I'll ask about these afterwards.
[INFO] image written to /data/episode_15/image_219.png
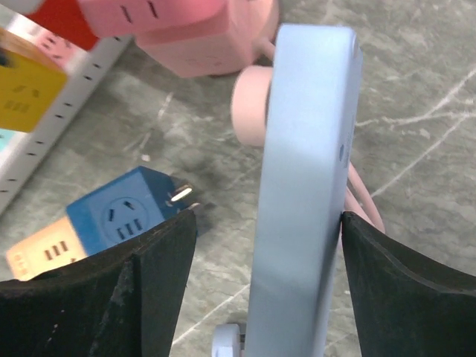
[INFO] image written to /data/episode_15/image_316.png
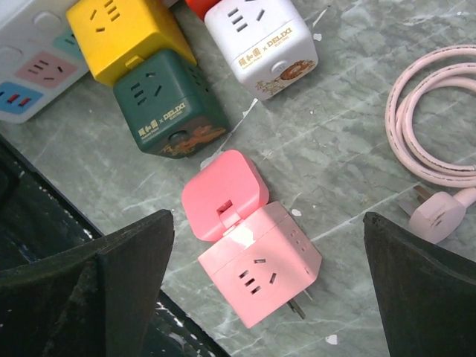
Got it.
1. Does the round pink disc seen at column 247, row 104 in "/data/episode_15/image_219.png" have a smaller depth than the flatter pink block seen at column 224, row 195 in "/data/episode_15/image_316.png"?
Yes
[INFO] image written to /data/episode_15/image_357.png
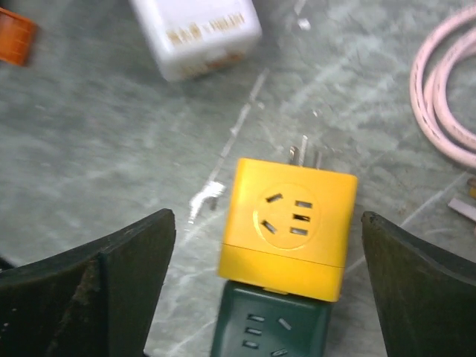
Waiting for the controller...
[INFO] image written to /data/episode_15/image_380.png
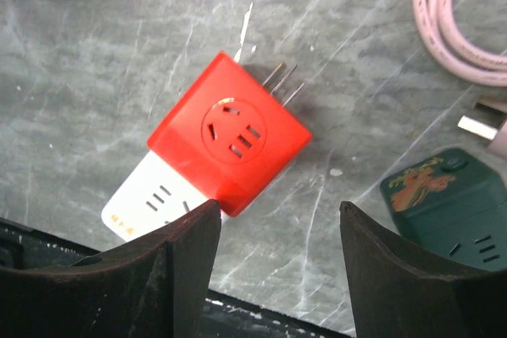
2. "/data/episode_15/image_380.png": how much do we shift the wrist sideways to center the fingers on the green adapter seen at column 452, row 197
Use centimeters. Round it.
right by 9
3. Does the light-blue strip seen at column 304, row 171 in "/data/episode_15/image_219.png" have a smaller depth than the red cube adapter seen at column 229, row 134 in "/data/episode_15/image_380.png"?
Yes
